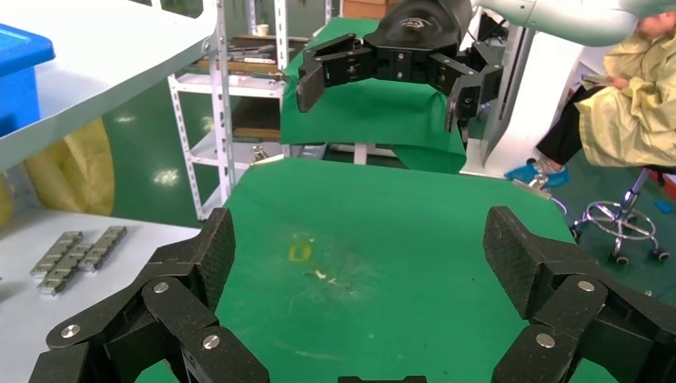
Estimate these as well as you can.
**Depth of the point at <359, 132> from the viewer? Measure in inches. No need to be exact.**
53 inches

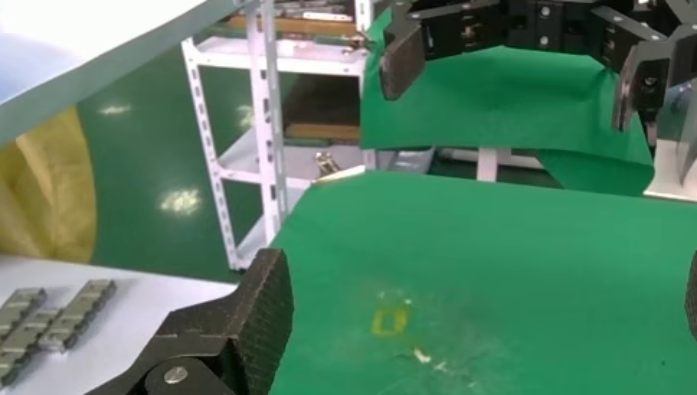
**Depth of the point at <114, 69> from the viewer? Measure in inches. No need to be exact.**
16 inches

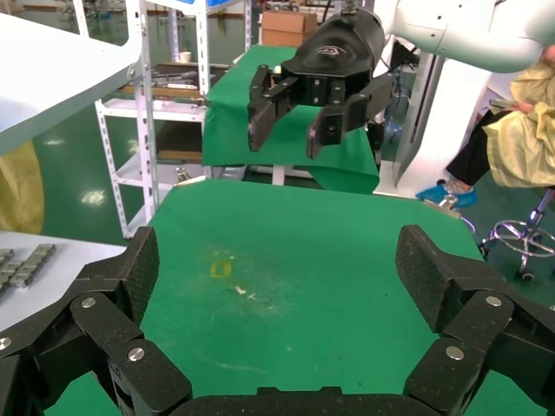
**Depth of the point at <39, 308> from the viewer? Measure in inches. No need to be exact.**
24 inches

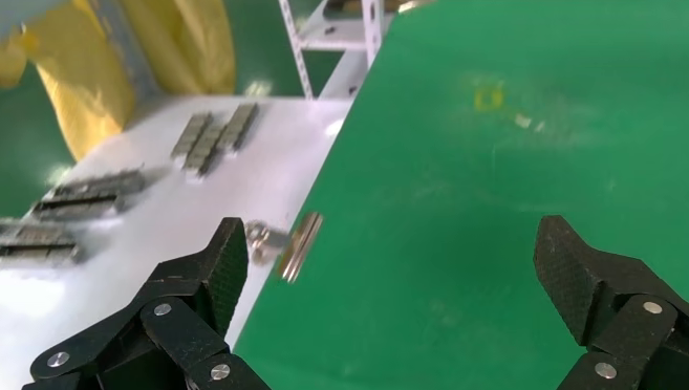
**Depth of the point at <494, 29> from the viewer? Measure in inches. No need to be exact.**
25 inches

